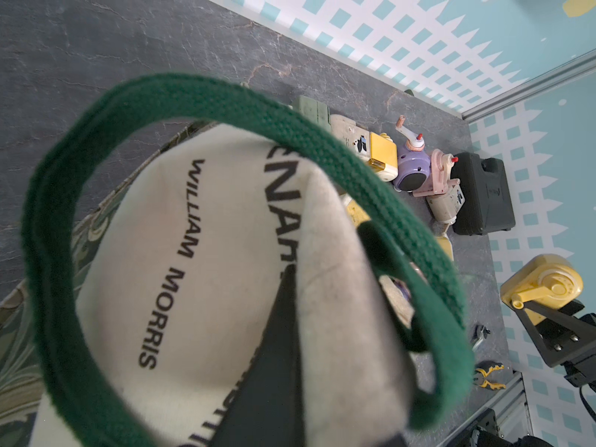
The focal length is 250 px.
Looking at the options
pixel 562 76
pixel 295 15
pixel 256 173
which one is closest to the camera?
pixel 256 173

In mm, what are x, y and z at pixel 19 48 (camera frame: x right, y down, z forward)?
(-305, -179, 261)

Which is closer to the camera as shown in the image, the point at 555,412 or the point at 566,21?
the point at 566,21

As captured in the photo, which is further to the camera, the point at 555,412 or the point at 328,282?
the point at 555,412

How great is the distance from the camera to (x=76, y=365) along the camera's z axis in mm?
86

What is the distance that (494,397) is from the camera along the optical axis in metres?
0.641

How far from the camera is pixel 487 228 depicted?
62.5 cm

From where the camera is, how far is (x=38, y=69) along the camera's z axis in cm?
26.7

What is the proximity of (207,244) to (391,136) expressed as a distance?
57.7 centimetres

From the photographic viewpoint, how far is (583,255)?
2.099 ft

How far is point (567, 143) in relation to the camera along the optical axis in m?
0.650

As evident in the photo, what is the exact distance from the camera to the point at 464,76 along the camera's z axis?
65.2 cm

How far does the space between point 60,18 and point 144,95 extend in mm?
360

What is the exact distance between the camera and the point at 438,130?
720mm

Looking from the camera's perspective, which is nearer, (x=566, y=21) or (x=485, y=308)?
(x=566, y=21)

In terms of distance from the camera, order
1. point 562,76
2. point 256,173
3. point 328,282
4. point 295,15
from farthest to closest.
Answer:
point 562,76 > point 295,15 > point 256,173 > point 328,282

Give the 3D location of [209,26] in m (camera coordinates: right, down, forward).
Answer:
(-0.134, -0.282, 0.371)

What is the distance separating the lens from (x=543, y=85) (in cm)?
67.1

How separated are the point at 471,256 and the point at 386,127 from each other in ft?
1.392

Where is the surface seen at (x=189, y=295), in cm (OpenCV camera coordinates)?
(-4.3, 2.7, 9.9)

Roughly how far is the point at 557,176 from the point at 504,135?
0.548 feet

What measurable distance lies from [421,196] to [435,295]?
0.561 m

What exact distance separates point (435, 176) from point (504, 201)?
367 millimetres
